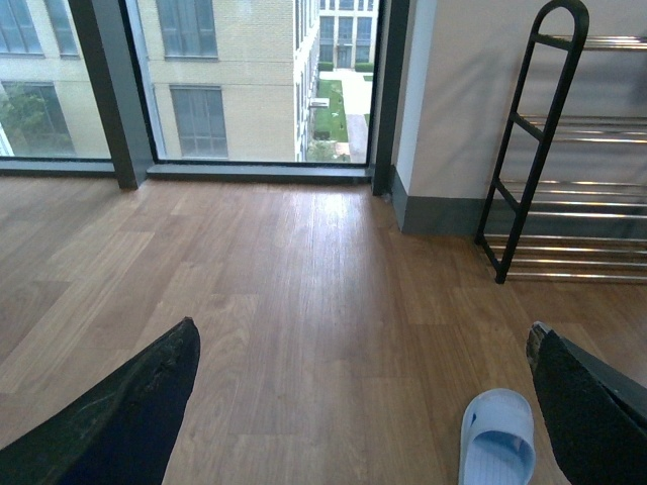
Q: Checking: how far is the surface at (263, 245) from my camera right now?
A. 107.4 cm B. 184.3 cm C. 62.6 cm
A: A.
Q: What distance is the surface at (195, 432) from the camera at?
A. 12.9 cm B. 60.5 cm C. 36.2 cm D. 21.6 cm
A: B.
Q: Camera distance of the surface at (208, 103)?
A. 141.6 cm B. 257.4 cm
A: A.
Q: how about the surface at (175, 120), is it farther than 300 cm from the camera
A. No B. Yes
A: A.
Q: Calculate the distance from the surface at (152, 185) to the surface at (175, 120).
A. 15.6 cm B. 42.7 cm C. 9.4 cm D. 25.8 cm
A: D.
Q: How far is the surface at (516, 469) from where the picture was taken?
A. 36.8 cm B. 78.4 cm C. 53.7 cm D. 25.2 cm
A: C.
